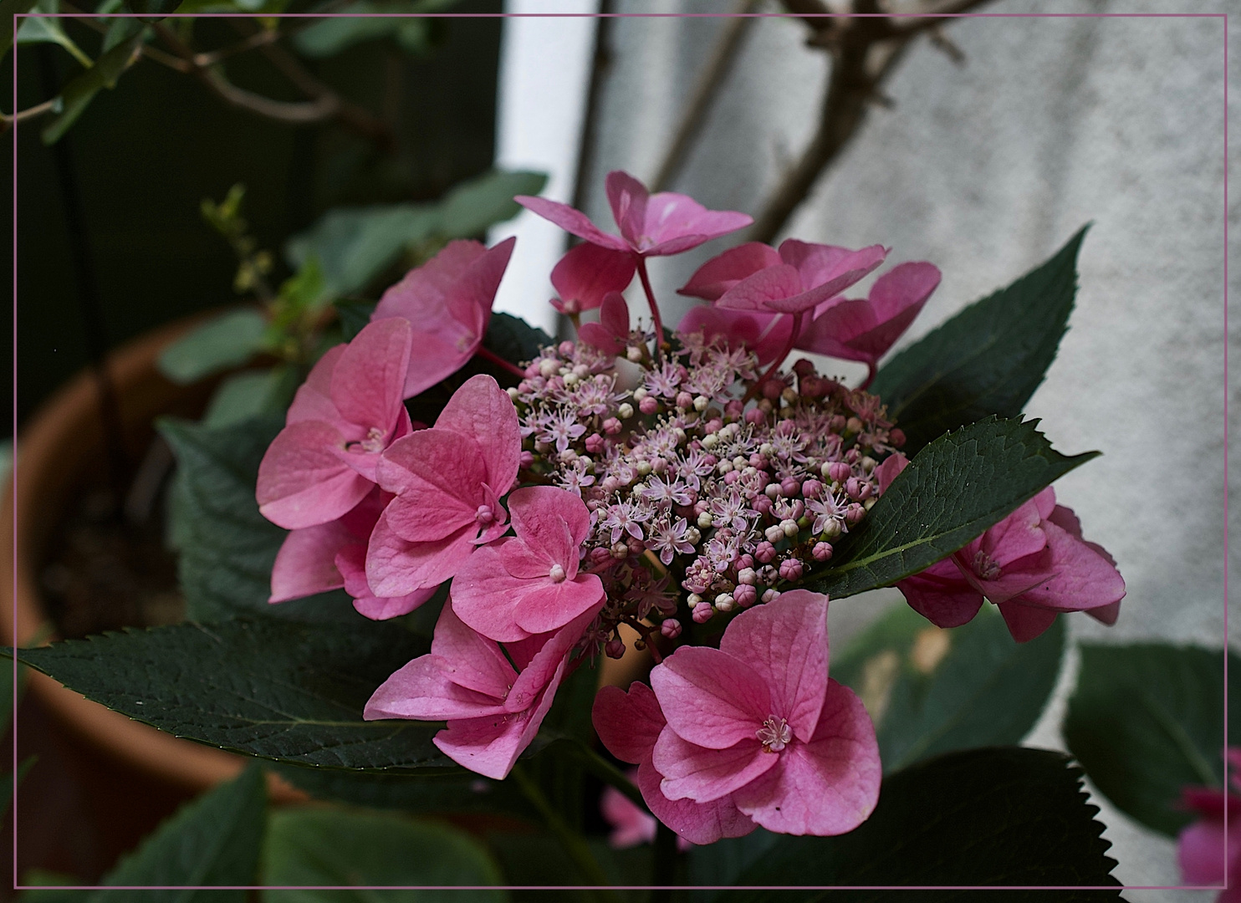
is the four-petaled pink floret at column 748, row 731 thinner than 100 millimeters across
Yep
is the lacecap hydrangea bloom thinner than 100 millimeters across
Nope
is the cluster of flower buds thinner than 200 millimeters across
Yep
